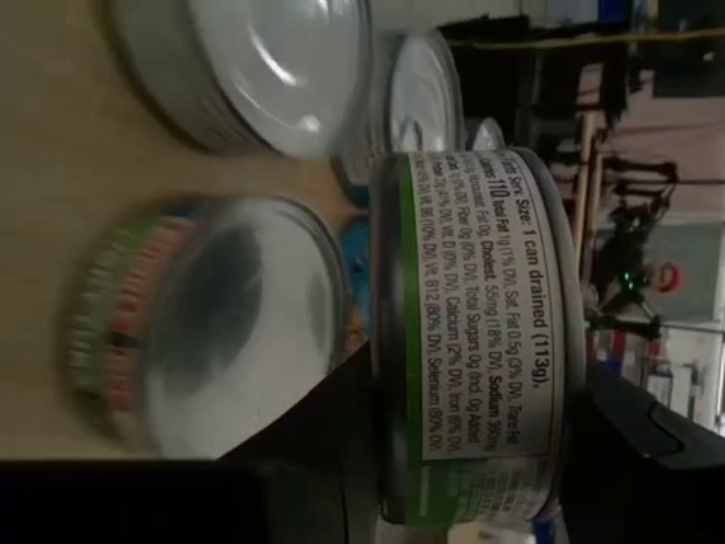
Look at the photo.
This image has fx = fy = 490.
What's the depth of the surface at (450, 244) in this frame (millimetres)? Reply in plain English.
The camera is separated from the surface at (450, 244) by 82 millimetres.
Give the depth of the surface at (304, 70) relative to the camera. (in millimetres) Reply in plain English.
The surface at (304, 70) lies at roughly 153 millimetres from the camera.
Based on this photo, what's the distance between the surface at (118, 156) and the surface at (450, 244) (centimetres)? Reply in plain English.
The direct distance between the surface at (118, 156) and the surface at (450, 244) works out to 10.3 centimetres.
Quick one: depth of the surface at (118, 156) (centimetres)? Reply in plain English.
From where the picture was taken, the surface at (118, 156) is about 13.9 centimetres away.
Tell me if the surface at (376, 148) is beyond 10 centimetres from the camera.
Yes
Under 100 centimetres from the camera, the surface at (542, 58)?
No
